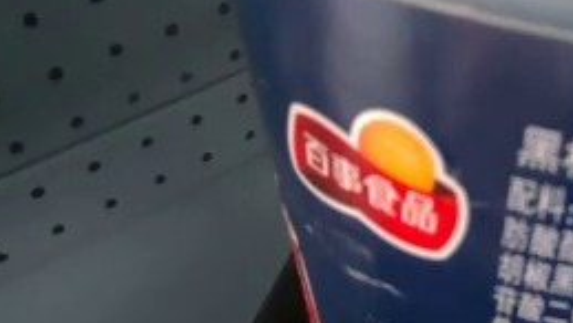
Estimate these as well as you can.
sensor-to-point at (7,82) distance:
29.8 cm
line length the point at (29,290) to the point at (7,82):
9.9 cm
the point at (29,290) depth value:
34.6 cm
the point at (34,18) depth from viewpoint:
29.3 cm
